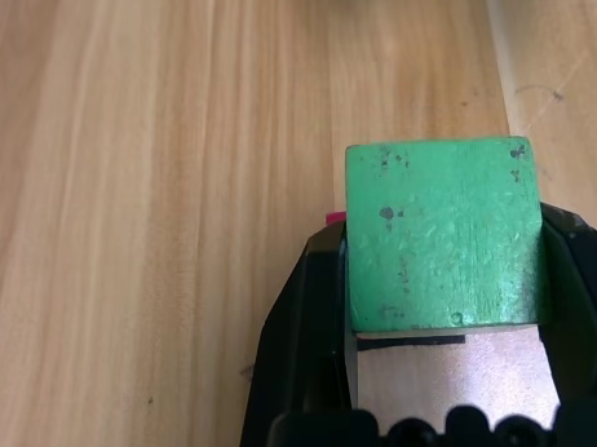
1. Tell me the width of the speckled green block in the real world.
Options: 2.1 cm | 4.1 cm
4.1 cm
